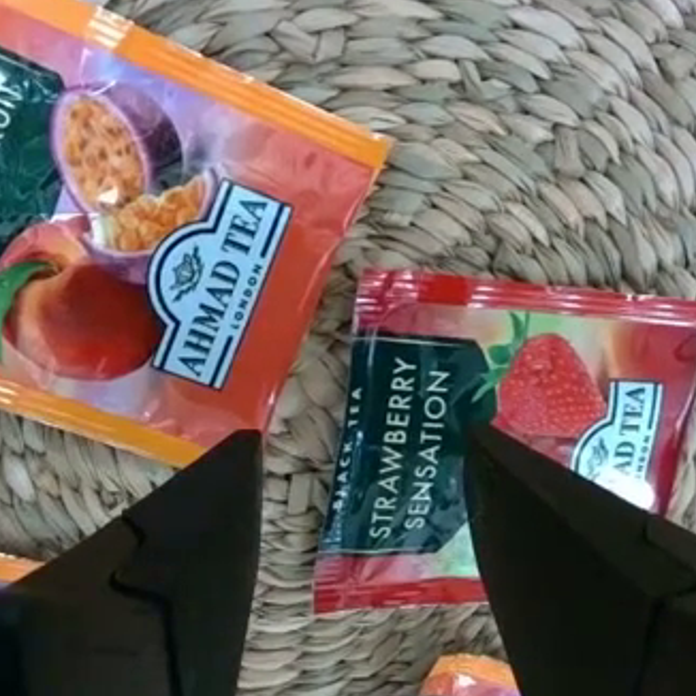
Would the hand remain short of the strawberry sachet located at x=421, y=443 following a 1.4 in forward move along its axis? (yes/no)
no
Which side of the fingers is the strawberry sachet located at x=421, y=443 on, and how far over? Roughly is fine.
1 cm right
